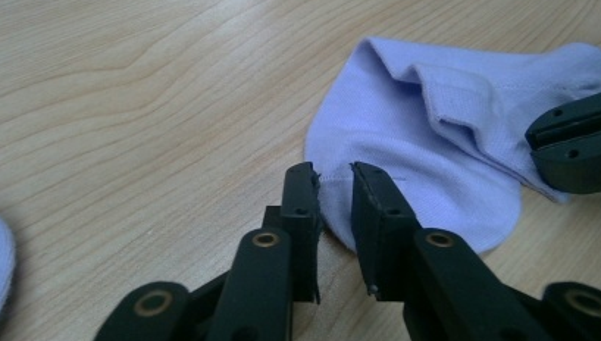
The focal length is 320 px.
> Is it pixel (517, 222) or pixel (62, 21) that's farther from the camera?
Pixel (62, 21).
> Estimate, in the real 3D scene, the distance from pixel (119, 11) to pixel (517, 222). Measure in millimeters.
Estimated: 197 millimeters.
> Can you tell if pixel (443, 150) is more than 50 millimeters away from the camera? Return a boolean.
true
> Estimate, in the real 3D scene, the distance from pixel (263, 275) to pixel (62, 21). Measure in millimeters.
It's about 165 millimeters.
